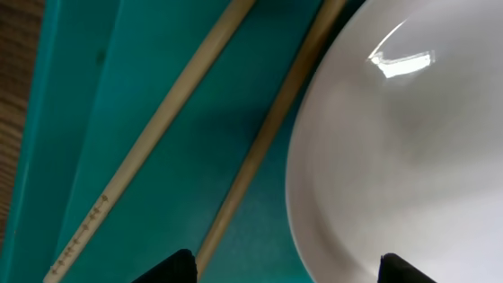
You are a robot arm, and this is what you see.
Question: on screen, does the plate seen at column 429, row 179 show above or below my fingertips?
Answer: above

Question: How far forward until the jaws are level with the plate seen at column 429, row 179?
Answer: 1.6 inches

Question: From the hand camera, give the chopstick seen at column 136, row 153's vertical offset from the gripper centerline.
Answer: up by 0.7 inches

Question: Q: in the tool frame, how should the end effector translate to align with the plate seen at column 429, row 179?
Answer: right by 2.5 inches, up by 0.3 inches

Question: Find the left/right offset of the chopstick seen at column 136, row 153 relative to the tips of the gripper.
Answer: left by 2.7 inches

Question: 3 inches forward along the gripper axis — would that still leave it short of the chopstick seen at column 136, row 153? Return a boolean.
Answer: false

